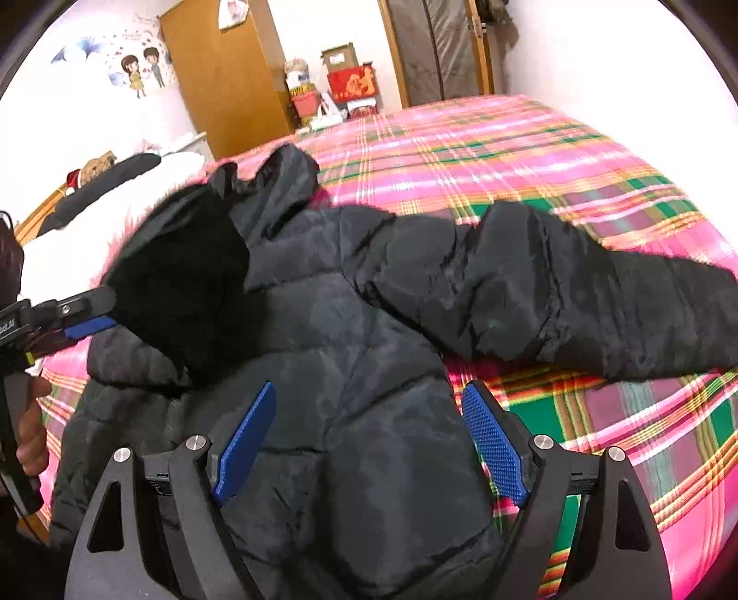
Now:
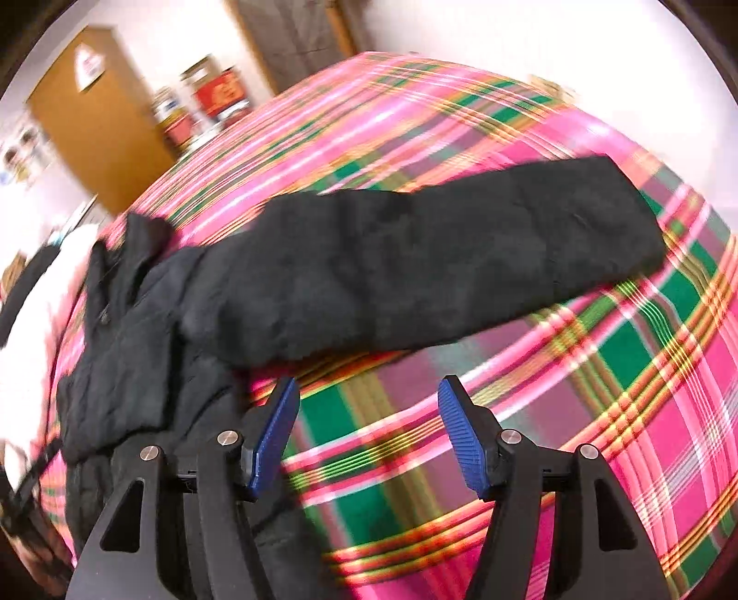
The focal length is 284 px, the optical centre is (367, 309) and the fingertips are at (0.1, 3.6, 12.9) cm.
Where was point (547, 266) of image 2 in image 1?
[696, 342]
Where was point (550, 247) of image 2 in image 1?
[701, 329]
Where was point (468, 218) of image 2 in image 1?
[653, 286]
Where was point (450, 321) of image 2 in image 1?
[643, 365]
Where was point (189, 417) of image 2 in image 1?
[386, 385]
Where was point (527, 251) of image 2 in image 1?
[691, 327]
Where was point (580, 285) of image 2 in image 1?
[708, 364]
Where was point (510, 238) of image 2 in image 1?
[681, 313]
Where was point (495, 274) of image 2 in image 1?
[669, 338]
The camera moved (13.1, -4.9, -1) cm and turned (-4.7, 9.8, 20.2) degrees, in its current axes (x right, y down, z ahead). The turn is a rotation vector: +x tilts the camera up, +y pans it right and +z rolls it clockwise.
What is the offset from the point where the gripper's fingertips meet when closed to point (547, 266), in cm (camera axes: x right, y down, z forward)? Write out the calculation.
Match in image 1: (696, 342)
Lens distortion: too large to triangulate
Depth by eye ≈ 16.7 cm
Right of the camera ≈ 12.5 cm
Down from the camera ≈ -3.0 cm
From the fingertips = (right, down, depth) - fingertips = (12.5, -3.0, 16.7) - (0.1, 3.6, 12.9) = (12.4, -6.6, 3.8) cm
Is that point where the fingertips would close? no
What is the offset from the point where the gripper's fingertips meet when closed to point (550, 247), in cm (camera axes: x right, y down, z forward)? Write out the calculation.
Match in image 1: (701, 329)
Lens distortion: too large to triangulate
Depth by eye ≈ 16.9 cm
Right of the camera ≈ 13.2 cm
Down from the camera ≈ -4.4 cm
From the fingertips = (right, down, depth) - fingertips = (13.2, -4.4, 16.9) - (0.1, 3.6, 12.9) = (13.1, -8.0, 4.0) cm
Is that point where the fingertips would close? no
